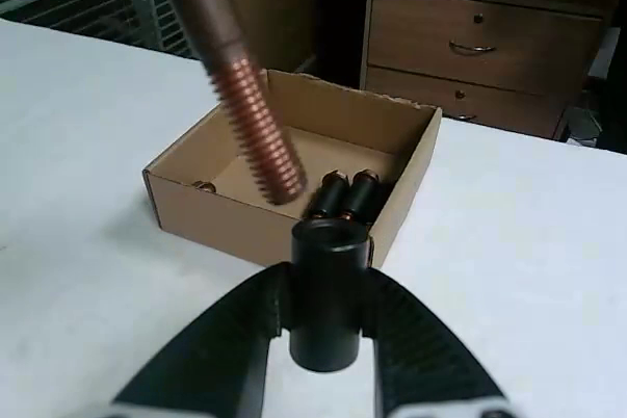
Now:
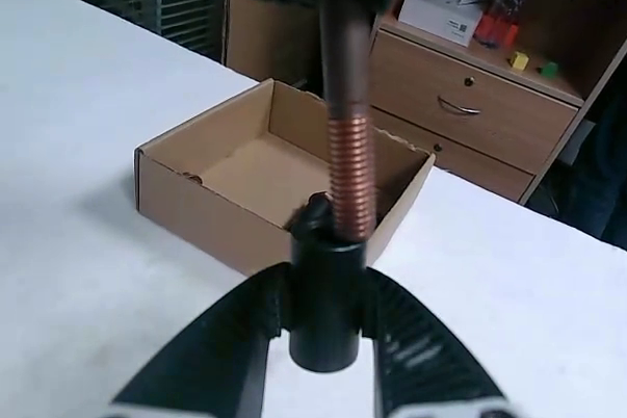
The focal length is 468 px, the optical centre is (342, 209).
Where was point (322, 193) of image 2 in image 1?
[334, 173]
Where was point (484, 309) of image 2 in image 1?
[517, 256]
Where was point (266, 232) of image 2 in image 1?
[280, 224]
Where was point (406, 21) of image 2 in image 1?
out of view
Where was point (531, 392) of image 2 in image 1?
[578, 331]
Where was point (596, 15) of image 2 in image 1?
out of view
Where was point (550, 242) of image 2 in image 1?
[581, 173]
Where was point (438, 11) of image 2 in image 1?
out of view
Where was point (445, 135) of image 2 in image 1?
[463, 80]
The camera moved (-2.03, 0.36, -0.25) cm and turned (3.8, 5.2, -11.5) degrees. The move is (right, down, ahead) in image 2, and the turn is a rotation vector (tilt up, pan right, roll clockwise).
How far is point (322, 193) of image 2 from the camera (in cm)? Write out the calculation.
In image 1: (334, 173)
Lens distortion: small
Without the rotation = (334, 173) rotated by (-3.8, -5.2, 11.5) degrees = (296, 199)
Shift in x = 296 - 322 = -26 px
Pixels from centre = 296 - 342 = -46 px
Depth = (focal length * move right - pixels from centre * move ahead) / shift = (468 * (-2.03) - (-46) * (-0.25)) / (-26) = (-950.04 - 11.5) / (-26) = -961.54 / (-26) = 37.0 cm
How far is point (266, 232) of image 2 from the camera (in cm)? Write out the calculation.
In image 1: (280, 224)
Lens distortion: small
Without the rotation = (280, 224) rotated by (-3.8, -5.2, 11.5) degrees = (231, 238)
Shift in x = 231 - 266 = -35 px
Pixels from centre = 231 - 342 = -111 px
Depth = (focal length * move right - pixels from centre * move ahead) / shift = (468 * (-2.03) - (-111) * (-0.25)) / (-35) = (-950.04 - 27.75) / (-35) = -977.79 / (-35) = 27.9 cm
